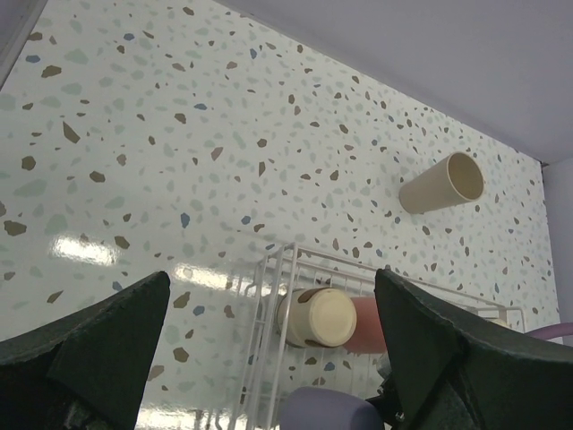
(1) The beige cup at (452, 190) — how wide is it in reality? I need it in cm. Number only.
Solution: 7.3
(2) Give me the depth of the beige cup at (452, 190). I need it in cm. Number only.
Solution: 55.1
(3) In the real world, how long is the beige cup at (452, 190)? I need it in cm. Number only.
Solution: 14.0
